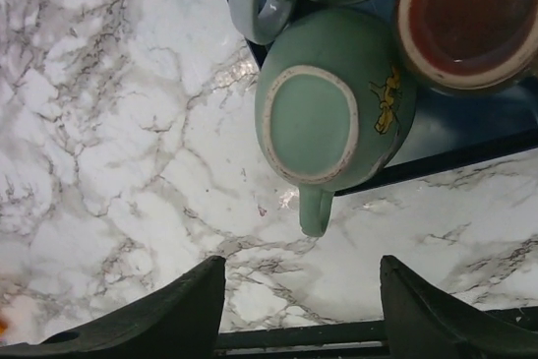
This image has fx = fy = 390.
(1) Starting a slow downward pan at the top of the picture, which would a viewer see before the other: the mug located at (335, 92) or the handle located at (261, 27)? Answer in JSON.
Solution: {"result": "the handle"}
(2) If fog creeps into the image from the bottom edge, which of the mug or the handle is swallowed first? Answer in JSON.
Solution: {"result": "the mug"}
